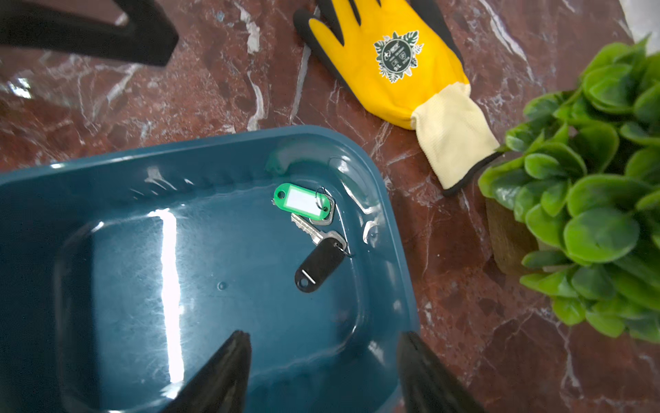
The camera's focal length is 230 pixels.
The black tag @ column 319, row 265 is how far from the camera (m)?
0.192
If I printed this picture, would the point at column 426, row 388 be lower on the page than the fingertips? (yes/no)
Yes.
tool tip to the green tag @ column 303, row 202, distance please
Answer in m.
0.116
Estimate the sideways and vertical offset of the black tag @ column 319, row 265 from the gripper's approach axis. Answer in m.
left 0.004, down 0.037
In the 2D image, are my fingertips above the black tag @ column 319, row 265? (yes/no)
No.
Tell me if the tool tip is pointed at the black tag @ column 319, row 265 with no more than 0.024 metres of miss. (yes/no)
No.
